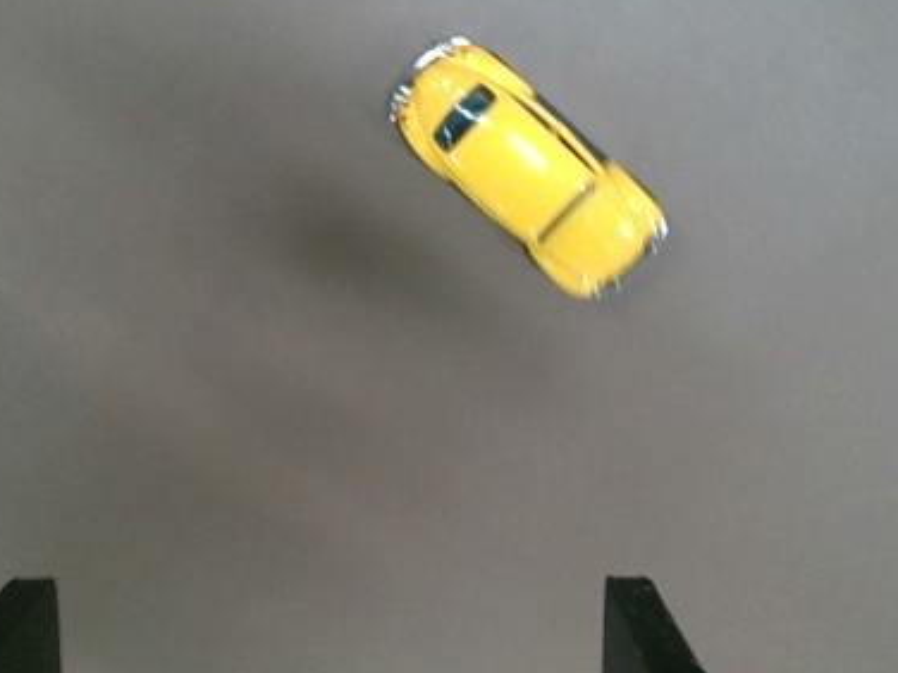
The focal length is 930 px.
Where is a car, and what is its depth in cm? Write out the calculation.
Position in the image: (531, 170)
Endpoints: (414, 66), (633, 265)
Apparent size = sqrt((633 - 414)**2 + (265 - 66)**2) = 296 px
Actual size ~ 10.6 cm
Distance = focal length * actual size / apparent size = 930 * 10.6 / 296 = 33.3 cm
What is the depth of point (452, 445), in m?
0.39
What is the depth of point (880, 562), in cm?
38.9
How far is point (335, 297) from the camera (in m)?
0.37
